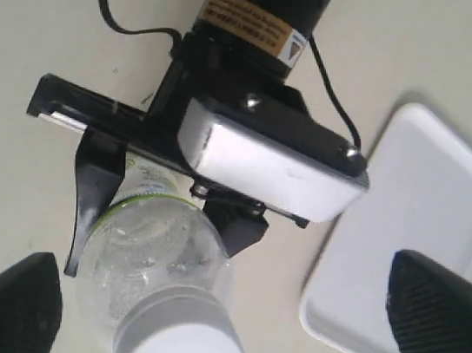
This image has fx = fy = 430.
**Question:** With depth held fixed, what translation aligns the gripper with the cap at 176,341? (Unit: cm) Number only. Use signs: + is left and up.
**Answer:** [+1.4, -1.8]

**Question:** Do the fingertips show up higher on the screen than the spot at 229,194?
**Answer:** no

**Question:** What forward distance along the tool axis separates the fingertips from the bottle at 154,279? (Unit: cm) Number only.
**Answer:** 3.3

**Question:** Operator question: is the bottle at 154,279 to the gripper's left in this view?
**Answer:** yes

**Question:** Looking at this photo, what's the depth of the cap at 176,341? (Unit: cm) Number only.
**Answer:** 12.5

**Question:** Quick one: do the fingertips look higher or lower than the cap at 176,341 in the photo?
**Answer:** higher

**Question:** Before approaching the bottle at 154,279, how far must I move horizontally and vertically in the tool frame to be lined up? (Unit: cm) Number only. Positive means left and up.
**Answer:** [+2.6, -2.2]

